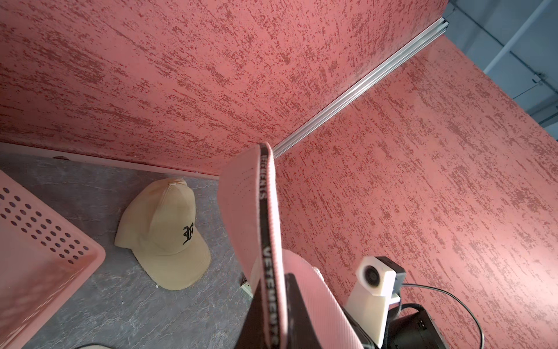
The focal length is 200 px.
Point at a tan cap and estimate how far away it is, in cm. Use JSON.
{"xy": [157, 230], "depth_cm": 41.2}
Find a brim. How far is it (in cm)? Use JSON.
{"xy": [175, 270], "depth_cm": 44.5}
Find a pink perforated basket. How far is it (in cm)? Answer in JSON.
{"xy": [51, 257], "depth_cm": 30.5}
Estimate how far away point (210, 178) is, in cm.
77.8
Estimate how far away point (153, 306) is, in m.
0.393
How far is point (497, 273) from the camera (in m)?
0.550
